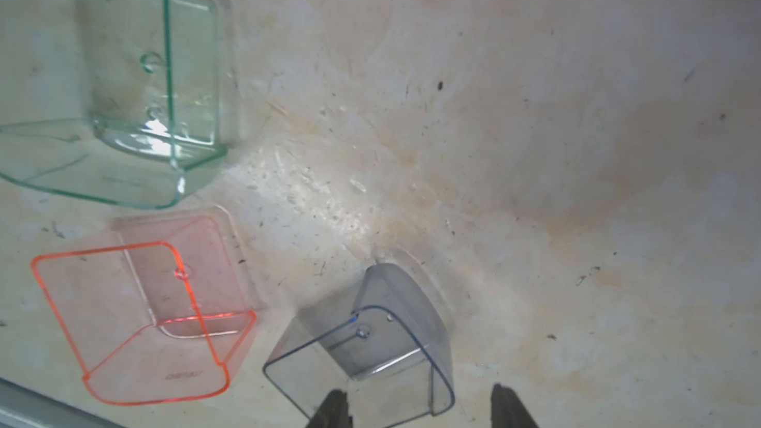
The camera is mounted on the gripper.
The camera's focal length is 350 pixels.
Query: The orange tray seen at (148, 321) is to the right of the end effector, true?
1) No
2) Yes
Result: 1
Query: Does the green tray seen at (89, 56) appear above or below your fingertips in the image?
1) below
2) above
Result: 2
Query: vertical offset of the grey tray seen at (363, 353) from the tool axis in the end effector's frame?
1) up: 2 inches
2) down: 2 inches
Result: 2
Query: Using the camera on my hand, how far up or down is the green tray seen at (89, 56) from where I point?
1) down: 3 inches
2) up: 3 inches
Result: 2
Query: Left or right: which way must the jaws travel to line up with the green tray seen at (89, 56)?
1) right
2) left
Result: 2
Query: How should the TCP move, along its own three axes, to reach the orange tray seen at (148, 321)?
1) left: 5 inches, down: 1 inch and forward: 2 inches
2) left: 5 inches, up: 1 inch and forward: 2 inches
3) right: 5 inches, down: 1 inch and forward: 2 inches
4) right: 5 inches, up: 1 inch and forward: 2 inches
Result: 1
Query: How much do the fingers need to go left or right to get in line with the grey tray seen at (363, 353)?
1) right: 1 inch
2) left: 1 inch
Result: 2
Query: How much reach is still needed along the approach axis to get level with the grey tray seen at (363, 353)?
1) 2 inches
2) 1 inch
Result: 1
